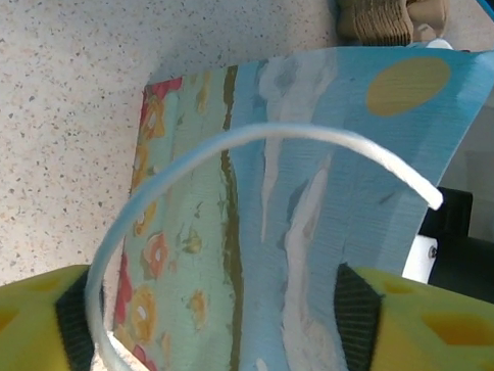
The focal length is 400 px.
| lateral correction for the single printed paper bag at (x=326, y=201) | Right |
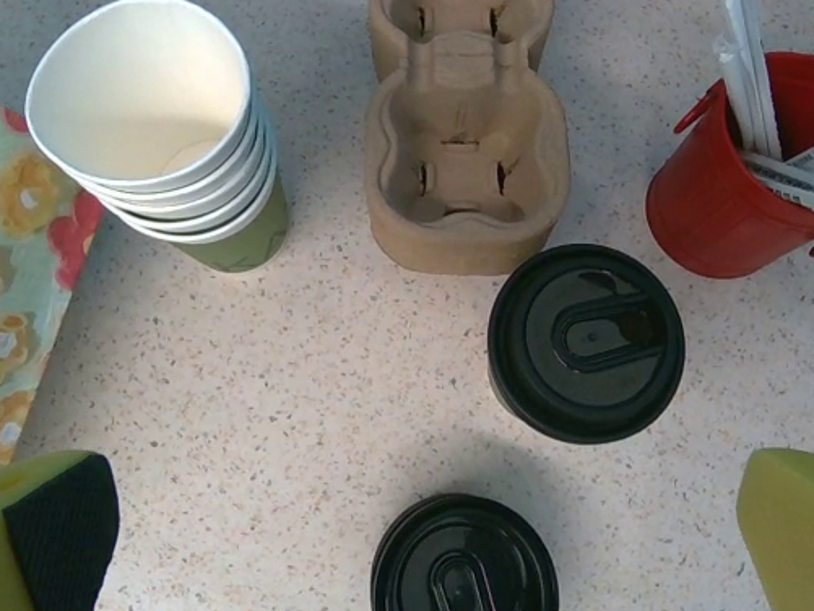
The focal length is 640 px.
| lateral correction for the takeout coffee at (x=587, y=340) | Right |
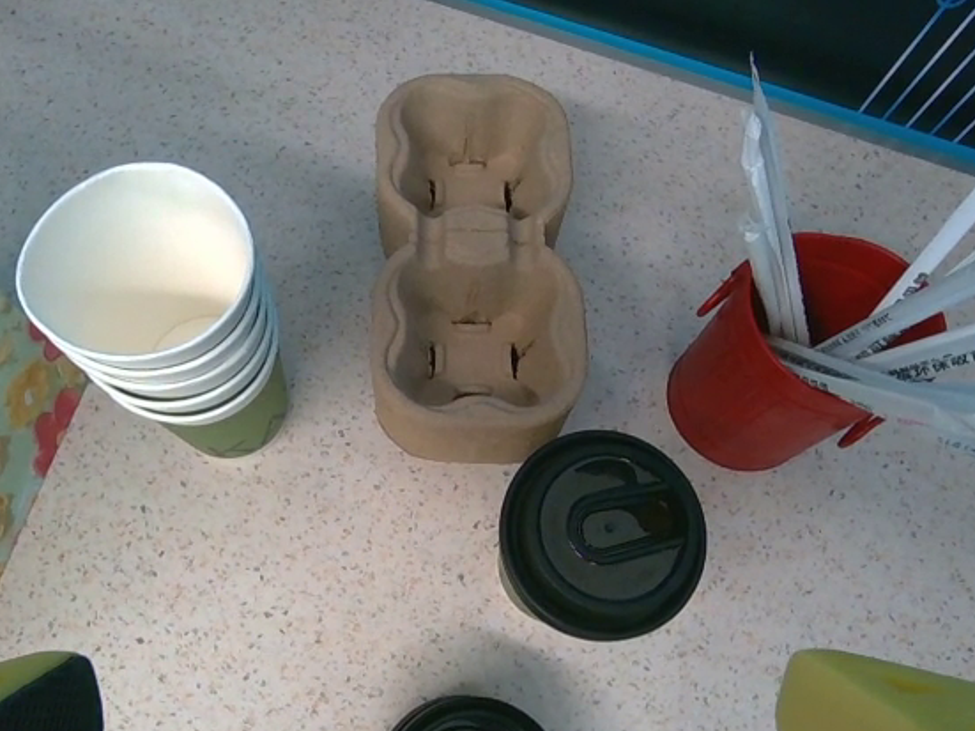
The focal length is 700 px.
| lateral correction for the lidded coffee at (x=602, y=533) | Right |
